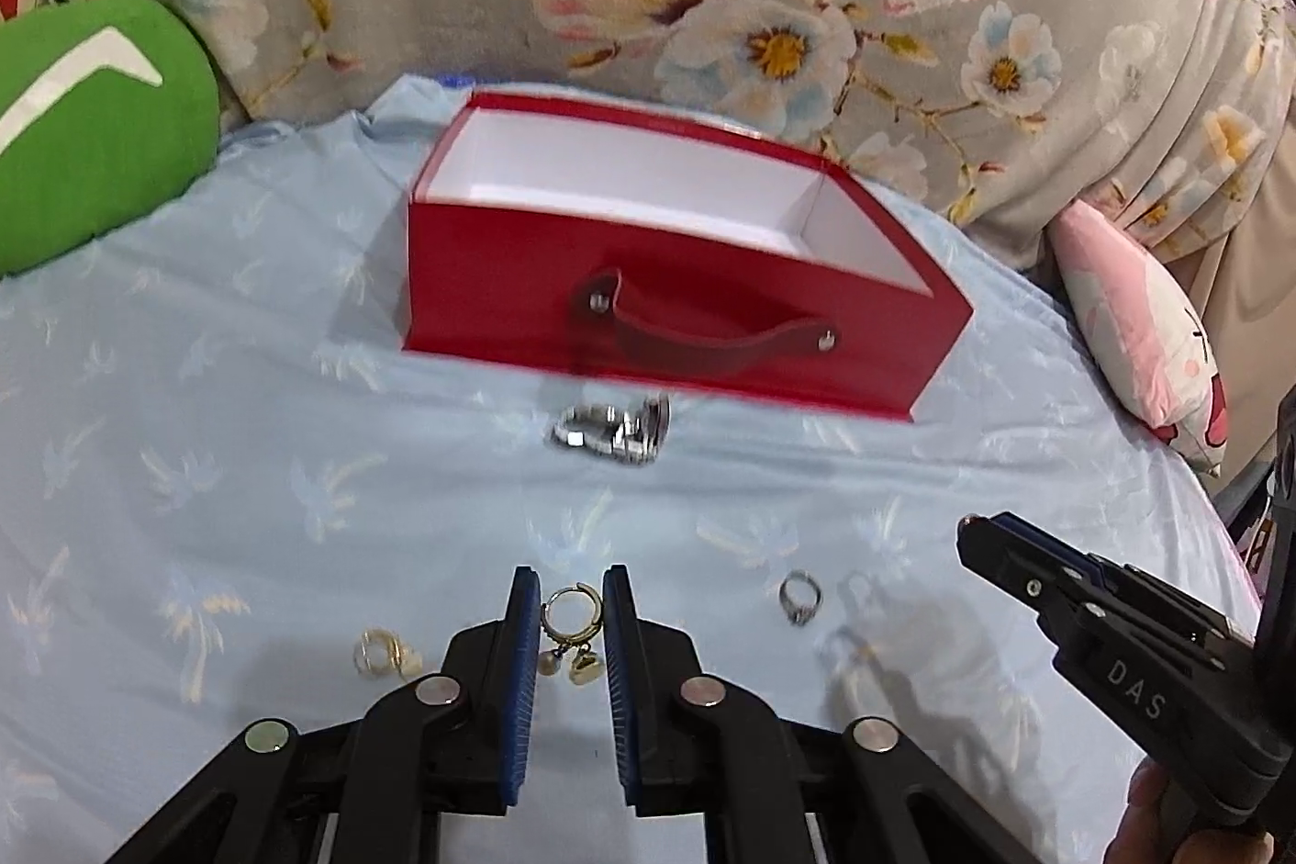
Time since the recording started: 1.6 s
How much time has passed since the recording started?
1.6 s
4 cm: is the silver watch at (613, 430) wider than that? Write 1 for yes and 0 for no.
0
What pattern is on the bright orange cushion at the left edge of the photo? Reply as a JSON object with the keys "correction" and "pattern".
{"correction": "The cushion at the left edge is green, not orange", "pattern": "a white bent stripe"}
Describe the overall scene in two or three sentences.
Small pieces of jewellery are spread out on a light blue patterned sheet, in front of an open box with a white interior. Black gripper jaws reach in from the bottom around a gold-coloured hoop with dangling charms, and another black gripper is at the right. Cushions and a floral fabric are in the background.
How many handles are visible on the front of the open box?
One handle
